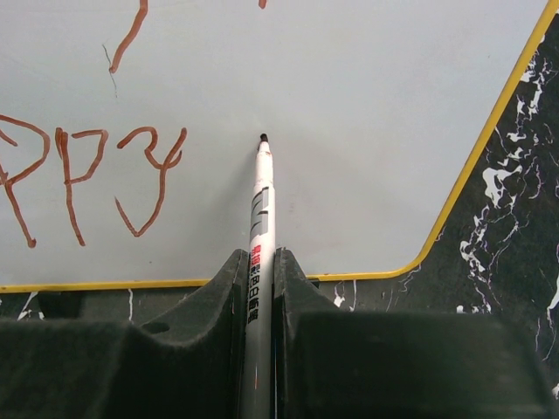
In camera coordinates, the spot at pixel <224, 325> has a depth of 0.08 m.
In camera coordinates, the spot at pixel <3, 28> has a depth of 0.14 m.
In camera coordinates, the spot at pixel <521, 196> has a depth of 0.36 m.
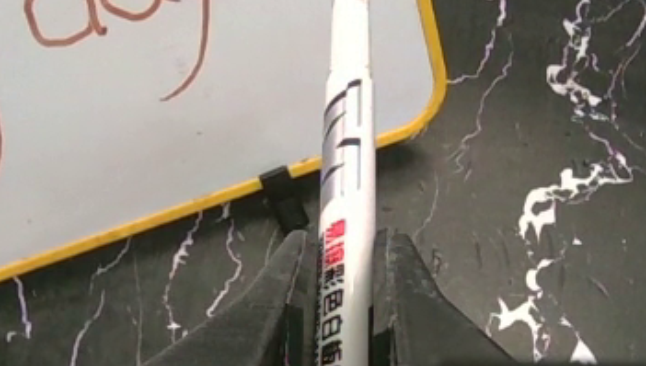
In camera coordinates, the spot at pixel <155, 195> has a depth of 0.35 m.
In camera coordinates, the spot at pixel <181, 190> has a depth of 0.35 m.
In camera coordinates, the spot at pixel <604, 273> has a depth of 0.36 m.
